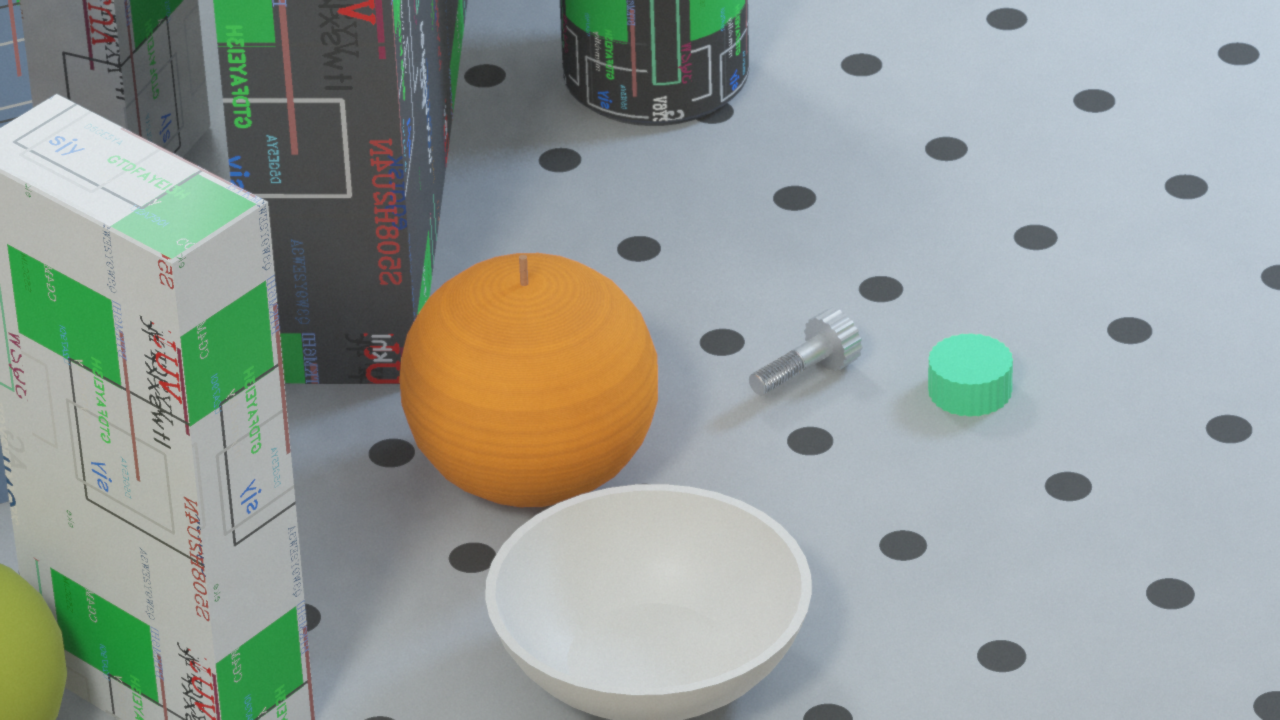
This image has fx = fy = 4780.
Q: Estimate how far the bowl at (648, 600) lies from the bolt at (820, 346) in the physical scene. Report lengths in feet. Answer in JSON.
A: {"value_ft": 0.4}
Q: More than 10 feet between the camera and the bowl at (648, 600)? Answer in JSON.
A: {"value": false}
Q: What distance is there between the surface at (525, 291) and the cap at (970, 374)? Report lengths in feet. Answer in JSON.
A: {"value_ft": 0.5}
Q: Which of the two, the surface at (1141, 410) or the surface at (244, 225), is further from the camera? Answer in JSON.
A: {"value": "surface at (1141, 410)"}
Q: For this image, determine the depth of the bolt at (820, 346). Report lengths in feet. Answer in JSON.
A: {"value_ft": 5.1}
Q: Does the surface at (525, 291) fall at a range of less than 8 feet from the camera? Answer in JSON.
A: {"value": true}
